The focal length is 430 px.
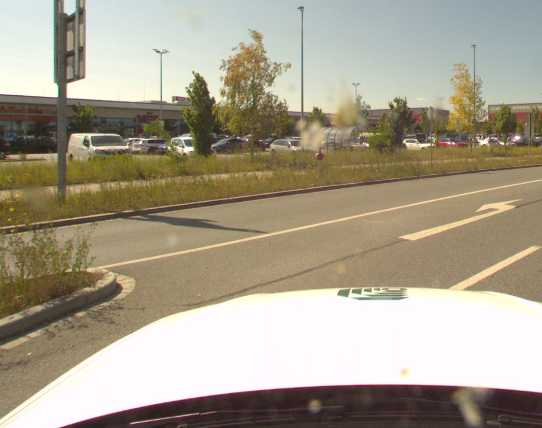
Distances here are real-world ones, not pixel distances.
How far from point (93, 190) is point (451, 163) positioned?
1341cm

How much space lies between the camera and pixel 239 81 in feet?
64.0

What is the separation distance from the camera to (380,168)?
1455cm

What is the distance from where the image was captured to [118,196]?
414 inches

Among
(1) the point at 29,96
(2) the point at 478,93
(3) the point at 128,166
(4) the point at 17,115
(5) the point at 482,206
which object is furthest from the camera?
(4) the point at 17,115

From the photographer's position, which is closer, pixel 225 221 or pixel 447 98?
pixel 225 221

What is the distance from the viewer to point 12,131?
58.3 m

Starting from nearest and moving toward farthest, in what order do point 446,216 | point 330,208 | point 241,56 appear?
point 446,216, point 330,208, point 241,56

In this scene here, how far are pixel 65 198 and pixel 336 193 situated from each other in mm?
5998

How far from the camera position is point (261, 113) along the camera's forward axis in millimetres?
21509

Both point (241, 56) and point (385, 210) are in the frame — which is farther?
point (241, 56)

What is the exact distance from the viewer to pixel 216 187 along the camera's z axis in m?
12.2

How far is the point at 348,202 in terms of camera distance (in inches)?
380

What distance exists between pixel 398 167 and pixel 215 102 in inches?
511

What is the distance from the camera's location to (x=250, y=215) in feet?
28.3

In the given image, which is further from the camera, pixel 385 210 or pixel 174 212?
pixel 174 212

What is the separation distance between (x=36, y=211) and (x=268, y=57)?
41.6 feet

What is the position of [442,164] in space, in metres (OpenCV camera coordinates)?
(7.16, -1.90, 16.93)

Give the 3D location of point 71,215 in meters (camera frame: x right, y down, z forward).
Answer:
(-3.59, -0.07, 9.14)

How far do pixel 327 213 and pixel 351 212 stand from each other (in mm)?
463

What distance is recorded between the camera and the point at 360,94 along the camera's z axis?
161ft

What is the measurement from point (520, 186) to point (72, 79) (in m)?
11.3

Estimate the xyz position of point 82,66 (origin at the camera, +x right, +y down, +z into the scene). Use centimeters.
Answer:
(-374, -299, 927)
